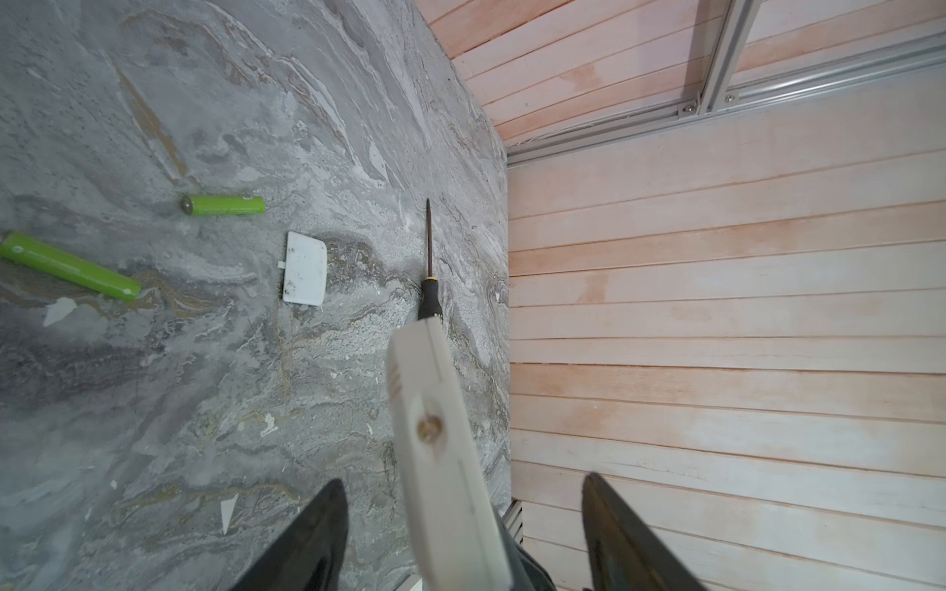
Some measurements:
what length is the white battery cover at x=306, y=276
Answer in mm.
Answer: 49 millimeters
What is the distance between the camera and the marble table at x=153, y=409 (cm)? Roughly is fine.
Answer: 17 centimeters
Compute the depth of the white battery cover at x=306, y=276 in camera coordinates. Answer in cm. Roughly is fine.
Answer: 25 centimeters
